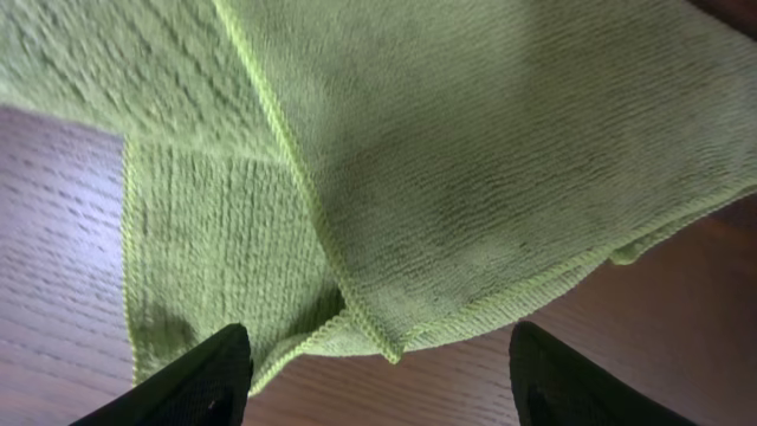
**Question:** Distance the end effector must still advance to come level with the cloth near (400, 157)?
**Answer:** 5.9 cm

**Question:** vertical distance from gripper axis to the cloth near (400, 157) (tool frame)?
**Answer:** Up: 3.2 cm

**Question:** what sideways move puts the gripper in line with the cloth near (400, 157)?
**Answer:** Right: 0.9 cm

